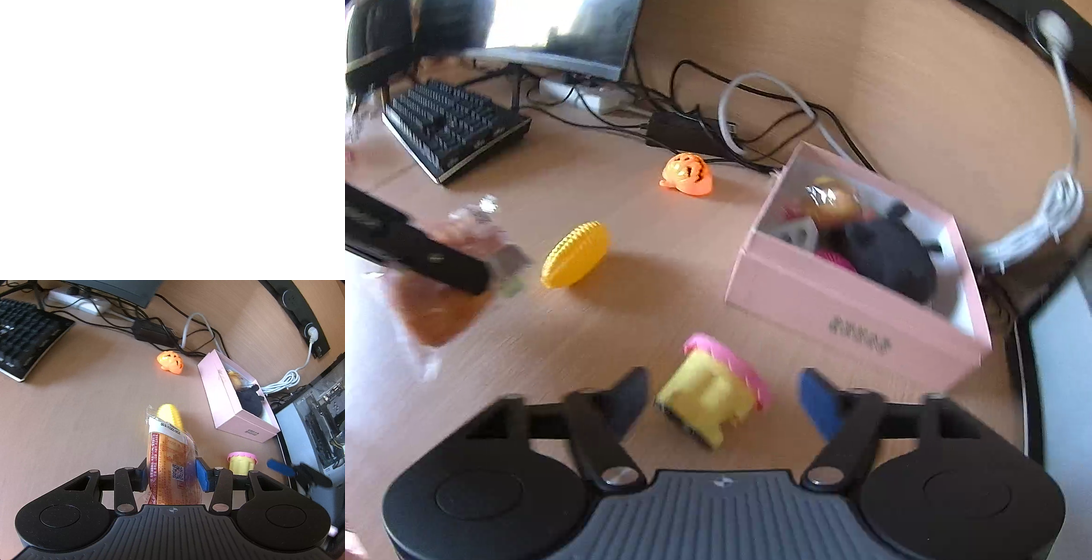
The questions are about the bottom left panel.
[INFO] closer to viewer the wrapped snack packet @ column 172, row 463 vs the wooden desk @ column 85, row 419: wrapped snack packet
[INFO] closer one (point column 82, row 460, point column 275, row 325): point column 82, row 460
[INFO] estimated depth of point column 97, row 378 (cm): 21.5
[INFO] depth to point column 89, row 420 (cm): 17.8
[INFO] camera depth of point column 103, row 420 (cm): 18.9
